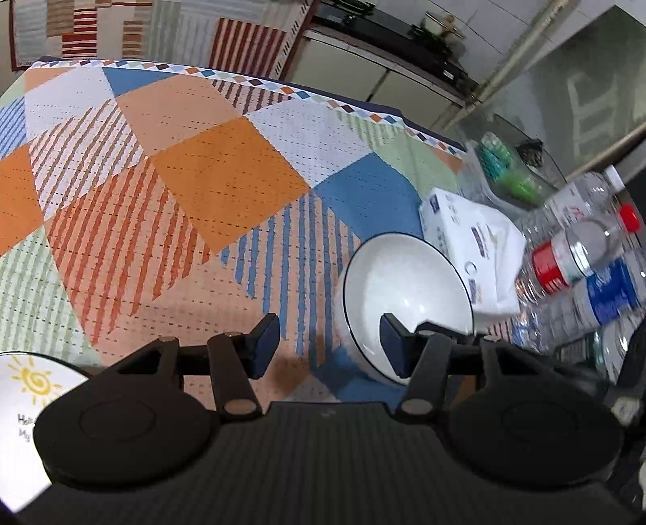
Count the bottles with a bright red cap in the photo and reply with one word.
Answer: One
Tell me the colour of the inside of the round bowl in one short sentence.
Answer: The inside of the bowl is white.
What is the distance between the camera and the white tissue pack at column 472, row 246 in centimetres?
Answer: 26.7
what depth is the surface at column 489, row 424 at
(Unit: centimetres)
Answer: 4.9
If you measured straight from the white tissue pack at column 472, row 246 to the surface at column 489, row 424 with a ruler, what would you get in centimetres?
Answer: 24.5
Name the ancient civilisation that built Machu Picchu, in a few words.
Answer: The Inca civilisation
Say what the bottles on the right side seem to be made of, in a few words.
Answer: Clear plastic
